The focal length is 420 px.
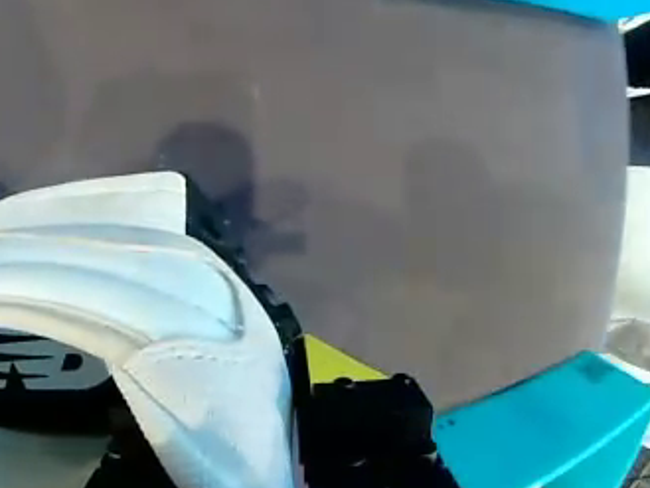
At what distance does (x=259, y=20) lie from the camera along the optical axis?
25.9 cm

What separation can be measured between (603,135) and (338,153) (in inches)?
12.63

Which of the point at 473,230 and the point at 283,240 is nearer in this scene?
the point at 283,240

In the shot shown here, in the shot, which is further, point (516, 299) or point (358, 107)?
point (516, 299)

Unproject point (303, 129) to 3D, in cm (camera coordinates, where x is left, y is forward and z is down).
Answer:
(1.5, 28.9, -8.2)

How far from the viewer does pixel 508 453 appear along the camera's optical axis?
1.091 ft

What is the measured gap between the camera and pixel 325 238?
12.46 inches

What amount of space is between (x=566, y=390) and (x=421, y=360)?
20.0 cm

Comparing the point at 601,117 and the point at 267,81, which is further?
the point at 601,117

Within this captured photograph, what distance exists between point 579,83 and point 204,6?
37.1cm

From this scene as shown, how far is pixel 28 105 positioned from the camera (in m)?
0.228

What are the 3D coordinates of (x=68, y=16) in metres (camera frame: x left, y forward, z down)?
(0.179, 0.219, -0.156)

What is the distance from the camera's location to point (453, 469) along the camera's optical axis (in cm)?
32.9

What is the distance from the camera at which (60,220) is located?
106mm

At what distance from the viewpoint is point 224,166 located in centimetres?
28.1

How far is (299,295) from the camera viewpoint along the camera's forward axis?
1.061 feet

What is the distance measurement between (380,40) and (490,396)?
38.4cm

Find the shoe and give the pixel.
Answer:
(10,293)
